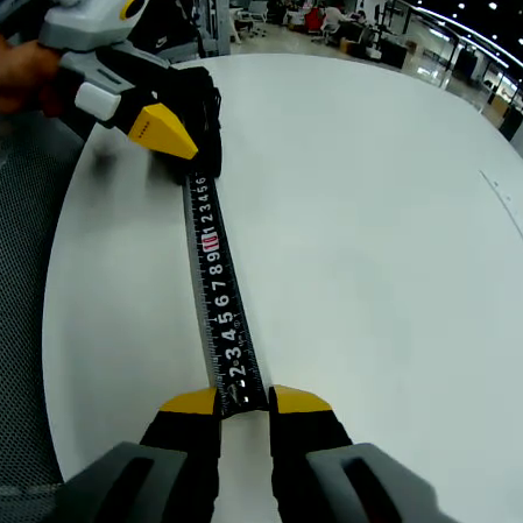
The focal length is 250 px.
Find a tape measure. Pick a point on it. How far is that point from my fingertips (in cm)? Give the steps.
Where the fingertips would meet: pixel (254, 384), depth ≈ 12.5 cm
Tape measure: pixel (224, 327), depth ≈ 12.5 cm
Ahead = object depth - fingertip depth = 12.5 - 12.5 = 0.0 cm
Right of the fingertips ≈ -1.6 cm
Down from the fingertips ≈ -3.3 cm
Distance = √(ahead² + right² + down²) = √(0.0² + (-1.6)² + (-3.3)²) = 3.7 cm
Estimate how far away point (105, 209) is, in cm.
18.8
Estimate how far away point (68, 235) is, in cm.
17.7
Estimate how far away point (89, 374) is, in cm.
12.9
